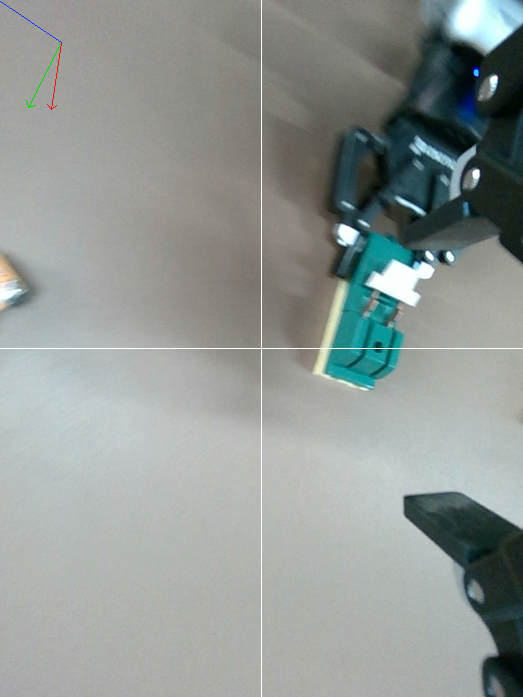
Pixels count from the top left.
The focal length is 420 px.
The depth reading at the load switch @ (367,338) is 30.6 centimetres.
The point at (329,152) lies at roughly 34.8 centimetres from the camera.
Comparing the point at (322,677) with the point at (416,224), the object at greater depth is the point at (322,677).
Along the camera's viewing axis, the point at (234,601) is 31.8 centimetres out.
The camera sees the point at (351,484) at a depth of 35.1 centimetres.
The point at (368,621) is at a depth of 35.7 centimetres.
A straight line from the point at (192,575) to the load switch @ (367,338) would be 21.6 centimetres long.
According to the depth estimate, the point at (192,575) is 30.8 centimetres from the camera.
